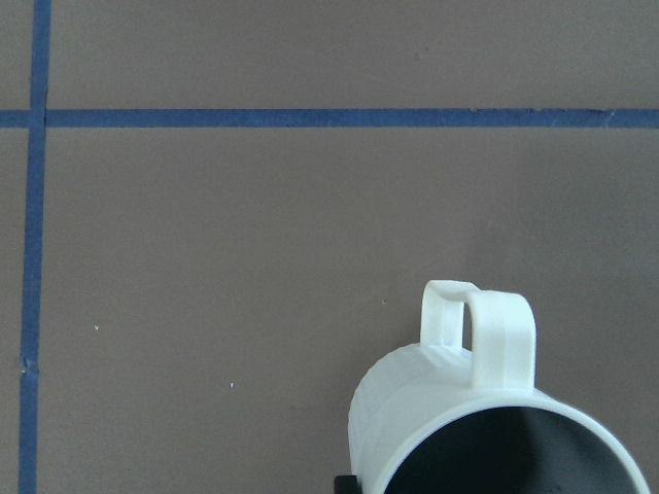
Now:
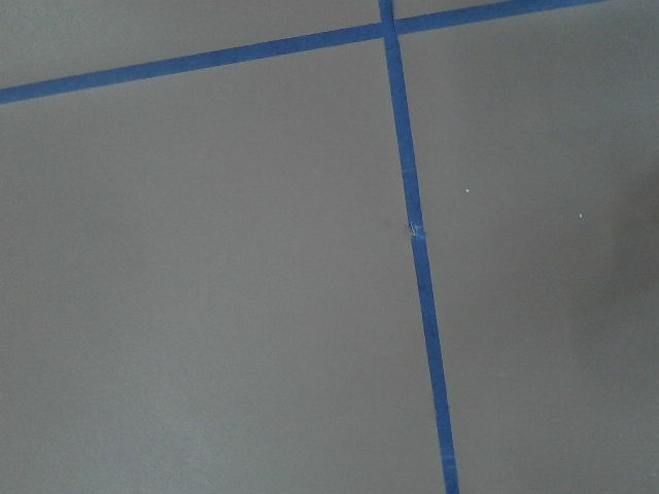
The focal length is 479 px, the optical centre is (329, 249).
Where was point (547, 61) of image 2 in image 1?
[214, 186]
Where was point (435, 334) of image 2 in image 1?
out of view
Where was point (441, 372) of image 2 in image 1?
out of view
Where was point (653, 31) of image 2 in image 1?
[346, 171]
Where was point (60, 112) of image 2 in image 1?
out of view
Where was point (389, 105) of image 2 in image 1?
[22, 207]
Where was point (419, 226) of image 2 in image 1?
[32, 362]
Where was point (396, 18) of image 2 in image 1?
[48, 108]
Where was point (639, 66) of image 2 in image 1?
[325, 210]
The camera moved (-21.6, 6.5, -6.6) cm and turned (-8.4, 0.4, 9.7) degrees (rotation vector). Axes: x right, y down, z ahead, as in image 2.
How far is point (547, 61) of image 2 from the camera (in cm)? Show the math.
Match in image 1: (214, 186)
Lens distortion: small
Without the rotation = (214, 186) rotated by (8.4, -0.4, -9.7) degrees = (192, 134)
Disparity in x = 192 - 547 = -355 px
Pixels from centre = 192 - 329 = -137 px
Depth = (focal length × move right - pixels from centre × move ahead) / disparity = (479 × (-21.6) - (-137) × (-6.6)) / (-355) = (-10346.4 - 904.2) / (-355) = -11250.6 / (-355) = 31.7 cm
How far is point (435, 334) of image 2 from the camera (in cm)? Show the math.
Match in image 1: out of view, so can't triangulate
Depth ≈ 34.0 cm
